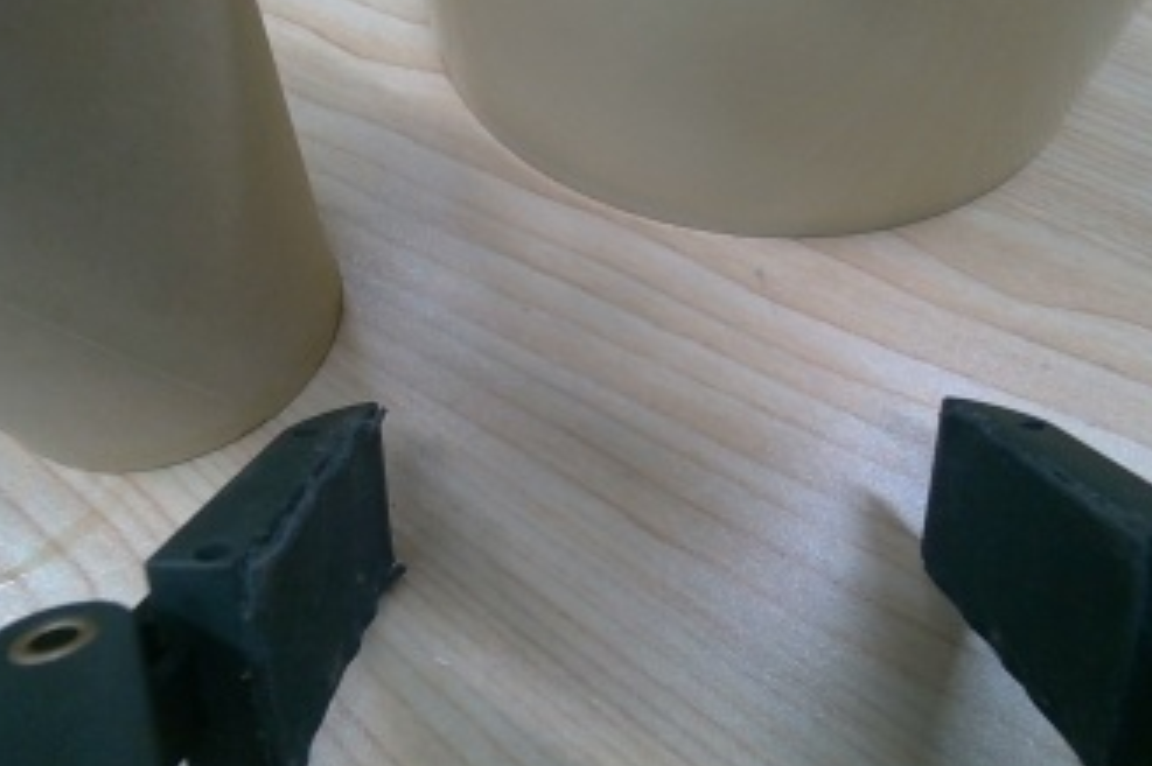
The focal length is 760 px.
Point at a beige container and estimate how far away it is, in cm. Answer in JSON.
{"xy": [747, 103], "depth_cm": 10.9}
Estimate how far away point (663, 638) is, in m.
0.10
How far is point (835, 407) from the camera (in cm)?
11.5
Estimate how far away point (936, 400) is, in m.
0.12
